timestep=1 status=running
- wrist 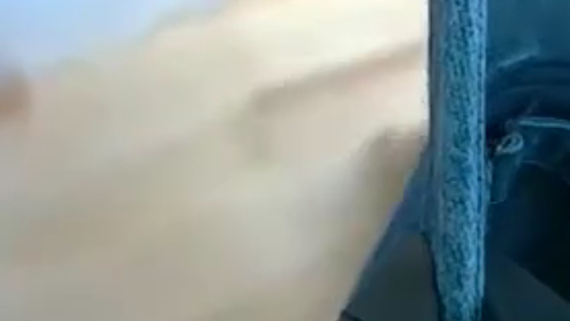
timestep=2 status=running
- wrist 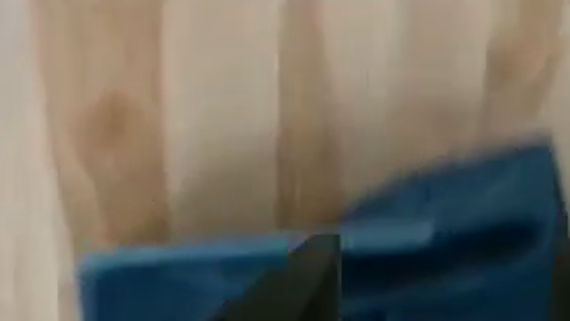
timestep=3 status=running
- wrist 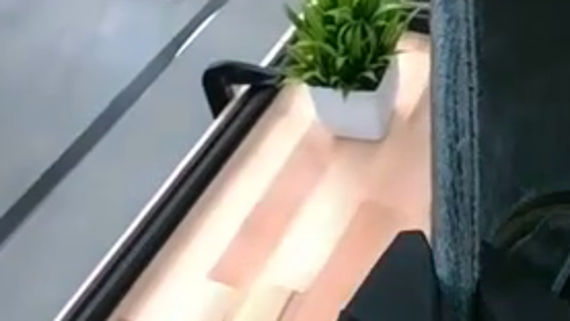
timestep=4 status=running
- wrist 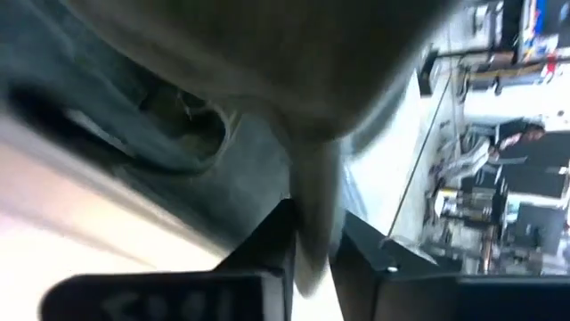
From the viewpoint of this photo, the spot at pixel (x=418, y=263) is 6.3 centimetres away.
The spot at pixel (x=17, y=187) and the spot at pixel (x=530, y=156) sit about 504.4 centimetres from each other.
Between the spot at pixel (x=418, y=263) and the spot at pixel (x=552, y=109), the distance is 505.5 centimetres.
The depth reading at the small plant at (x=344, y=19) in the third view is 53.0 centimetres.
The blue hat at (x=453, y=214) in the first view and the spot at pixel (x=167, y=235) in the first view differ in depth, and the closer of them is the blue hat at (x=453, y=214) in the first view.
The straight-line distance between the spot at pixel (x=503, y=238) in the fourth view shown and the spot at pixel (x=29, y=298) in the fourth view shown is 488.2 centimetres.
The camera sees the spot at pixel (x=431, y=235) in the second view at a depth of 22.6 centimetres.
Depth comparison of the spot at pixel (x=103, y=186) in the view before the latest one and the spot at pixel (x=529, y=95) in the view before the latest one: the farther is the spot at pixel (x=103, y=186) in the view before the latest one.
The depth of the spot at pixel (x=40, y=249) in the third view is 182.5 centimetres.
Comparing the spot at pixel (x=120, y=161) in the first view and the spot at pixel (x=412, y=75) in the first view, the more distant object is the spot at pixel (x=412, y=75) in the first view.
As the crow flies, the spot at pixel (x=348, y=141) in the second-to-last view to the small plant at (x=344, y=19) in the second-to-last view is 12.9 centimetres.
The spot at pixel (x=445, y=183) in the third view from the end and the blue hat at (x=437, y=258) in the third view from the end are 3.7 centimetres apart.
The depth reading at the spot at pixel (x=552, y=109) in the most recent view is 371.3 centimetres.
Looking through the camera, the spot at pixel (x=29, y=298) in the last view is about 16.9 centimetres away.
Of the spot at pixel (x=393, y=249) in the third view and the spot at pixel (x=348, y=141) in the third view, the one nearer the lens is the spot at pixel (x=393, y=249) in the third view.
